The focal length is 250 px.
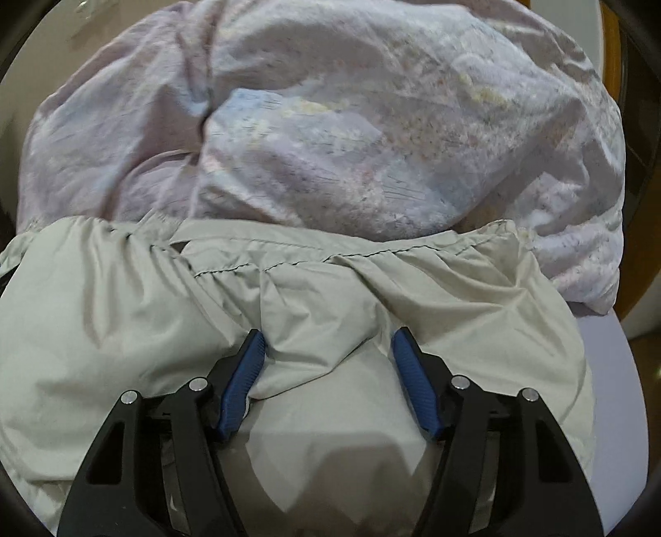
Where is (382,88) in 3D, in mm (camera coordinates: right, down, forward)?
(39, -135, 155)

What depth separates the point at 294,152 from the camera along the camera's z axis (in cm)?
18.2

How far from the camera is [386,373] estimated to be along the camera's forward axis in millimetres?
106

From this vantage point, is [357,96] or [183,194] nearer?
[357,96]

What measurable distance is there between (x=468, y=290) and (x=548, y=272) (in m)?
0.15

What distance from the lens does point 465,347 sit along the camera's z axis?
11.6 cm

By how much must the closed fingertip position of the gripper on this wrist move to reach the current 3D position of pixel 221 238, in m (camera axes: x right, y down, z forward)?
(-0.068, -0.055, 0.017)

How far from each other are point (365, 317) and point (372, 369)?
0.03m

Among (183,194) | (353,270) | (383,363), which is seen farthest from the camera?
(183,194)

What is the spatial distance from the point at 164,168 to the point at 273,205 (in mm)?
147

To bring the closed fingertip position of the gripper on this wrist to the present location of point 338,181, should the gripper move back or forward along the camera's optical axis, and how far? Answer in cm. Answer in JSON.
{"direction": "forward", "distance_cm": 5.8}

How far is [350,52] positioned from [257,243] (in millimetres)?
162

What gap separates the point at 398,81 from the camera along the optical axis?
0.15m

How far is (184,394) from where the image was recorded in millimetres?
65

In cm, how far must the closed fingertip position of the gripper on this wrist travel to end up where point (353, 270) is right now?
3.7

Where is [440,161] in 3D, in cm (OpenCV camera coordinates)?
(8.3, -8.1, 16.9)

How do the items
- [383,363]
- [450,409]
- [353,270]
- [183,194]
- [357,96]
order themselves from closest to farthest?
[450,409]
[383,363]
[353,270]
[357,96]
[183,194]

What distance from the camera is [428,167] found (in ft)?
0.58

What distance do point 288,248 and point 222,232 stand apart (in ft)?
0.15

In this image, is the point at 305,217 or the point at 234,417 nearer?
the point at 234,417

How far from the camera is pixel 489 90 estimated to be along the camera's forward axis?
0.13 metres

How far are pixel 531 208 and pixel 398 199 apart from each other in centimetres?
13.2

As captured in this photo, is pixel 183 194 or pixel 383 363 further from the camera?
pixel 183 194

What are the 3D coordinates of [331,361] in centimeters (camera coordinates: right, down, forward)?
(0.1, 4.1, 10.7)

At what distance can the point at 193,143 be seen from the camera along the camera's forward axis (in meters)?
0.23

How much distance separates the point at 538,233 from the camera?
17.9 centimetres

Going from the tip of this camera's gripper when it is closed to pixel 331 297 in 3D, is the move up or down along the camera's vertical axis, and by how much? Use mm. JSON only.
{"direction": "up", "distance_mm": 22}
